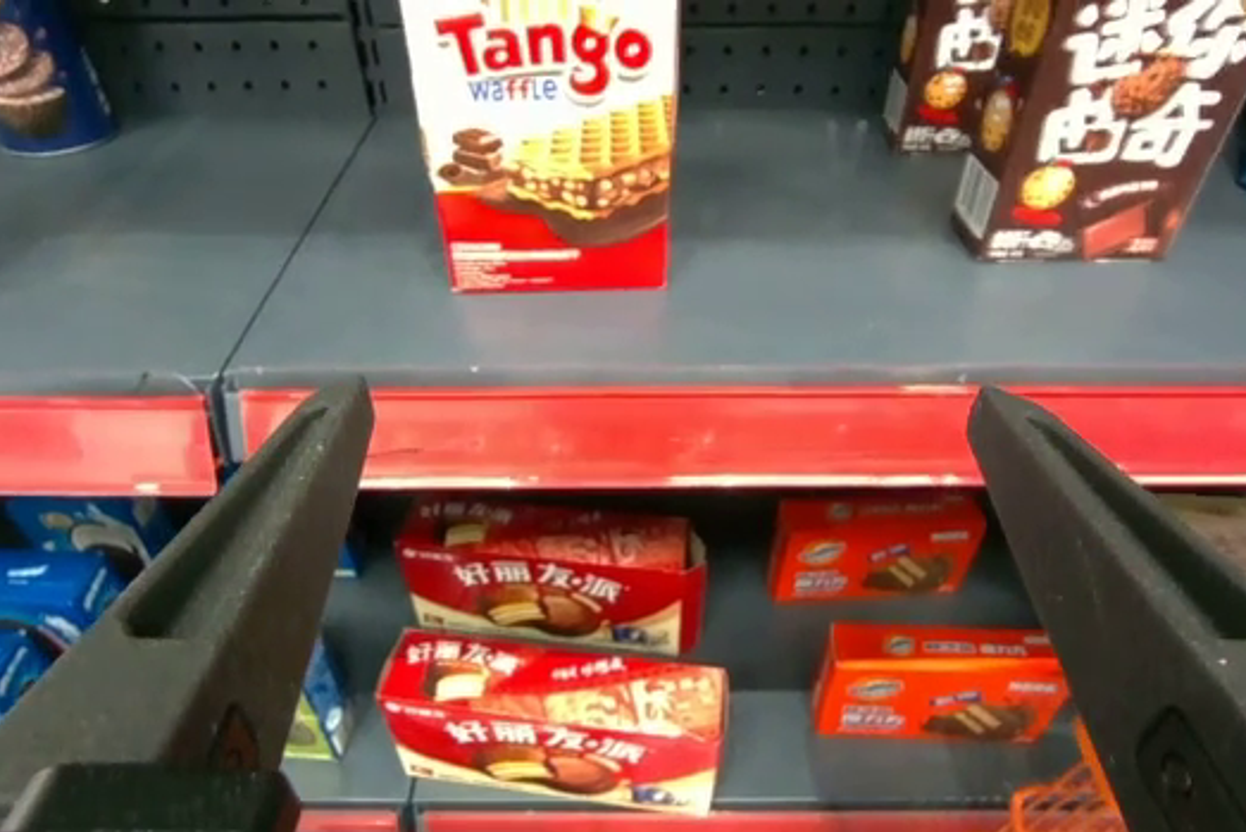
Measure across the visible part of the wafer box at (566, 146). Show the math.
Real span ≈ 9.0 cm
Edge pixels: (422, 146), (673, 146)
Span in pixels = 673 - 422 = 251 px
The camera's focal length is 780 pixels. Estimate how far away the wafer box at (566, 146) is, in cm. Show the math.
Depth = focal length * real span / span in pixels = 780 * 9.0 / 251 = 28.0 cm
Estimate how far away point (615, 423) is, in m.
0.277
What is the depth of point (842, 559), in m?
0.601
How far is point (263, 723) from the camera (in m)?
0.083
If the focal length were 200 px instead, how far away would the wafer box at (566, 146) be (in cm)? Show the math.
Depth = focal length * real span / span in pixels = 200 * 9.0 / 251 = 7.2 cm
